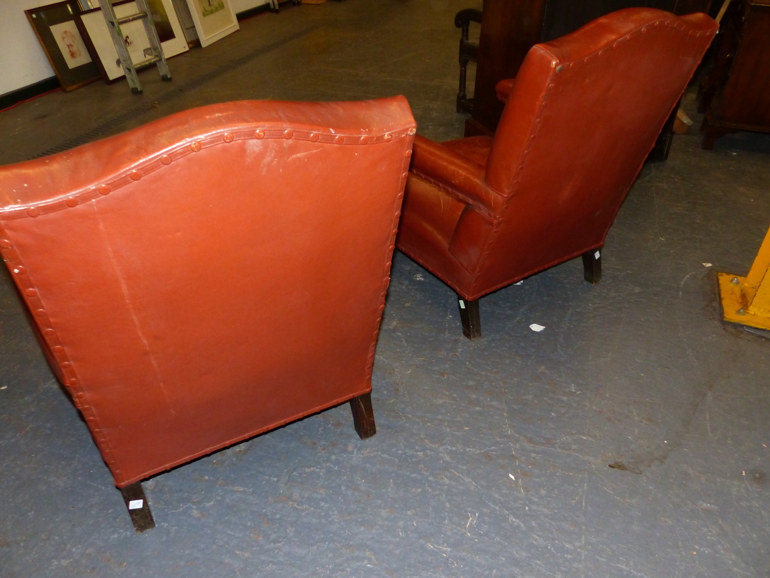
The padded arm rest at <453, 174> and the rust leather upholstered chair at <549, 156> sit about 0.3 metres from each other.
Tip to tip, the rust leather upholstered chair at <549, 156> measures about 1.0 metres.
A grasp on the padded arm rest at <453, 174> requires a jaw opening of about 0.1 metres.
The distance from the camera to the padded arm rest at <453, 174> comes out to 2.1 metres.
